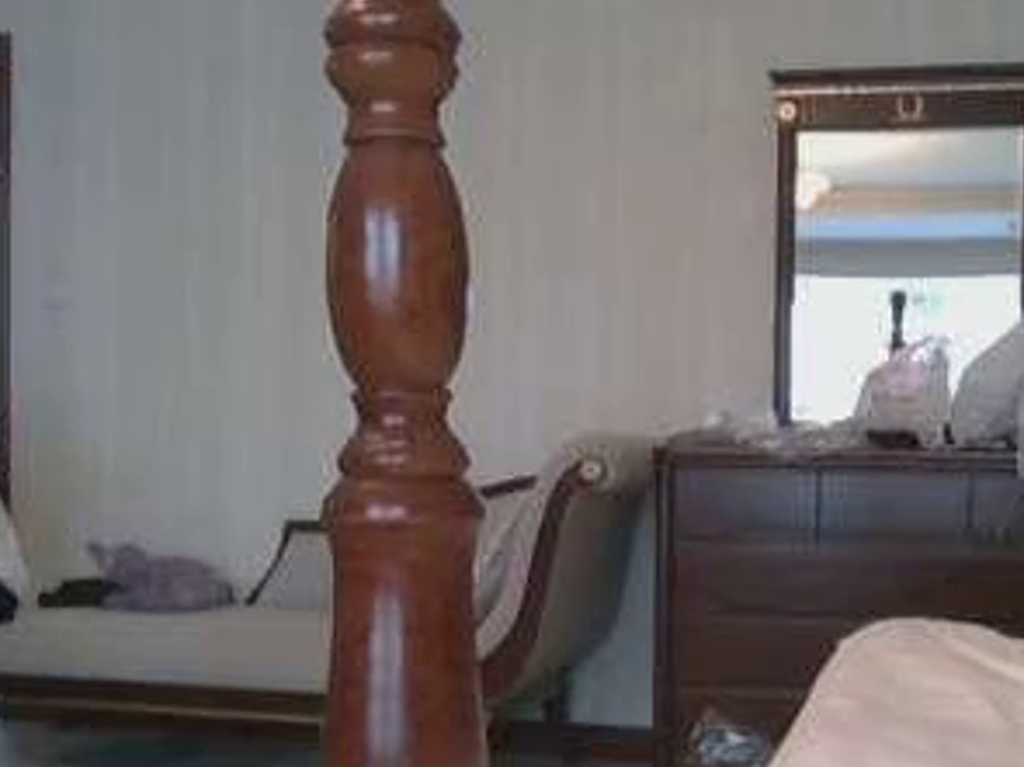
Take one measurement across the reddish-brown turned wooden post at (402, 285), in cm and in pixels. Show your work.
True size ≈ 7.6 cm
Edges: (327, 286), (466, 285)
Size in the image = sqrt((466 - 327)^2 + (286 - 285)^2) = 139 px
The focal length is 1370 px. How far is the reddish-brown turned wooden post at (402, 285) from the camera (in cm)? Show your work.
Depth = focal length * true size / size in the image = 1370 * 7.6 / 139 = 74.9 cm
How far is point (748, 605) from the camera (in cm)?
332.4
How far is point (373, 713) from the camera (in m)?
0.765
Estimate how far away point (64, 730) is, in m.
3.998
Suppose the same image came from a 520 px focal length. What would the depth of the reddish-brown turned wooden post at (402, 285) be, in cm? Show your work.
Depth = focal length * true size / size in the image = 520 * 7.6 / 139 = 28.4 cm
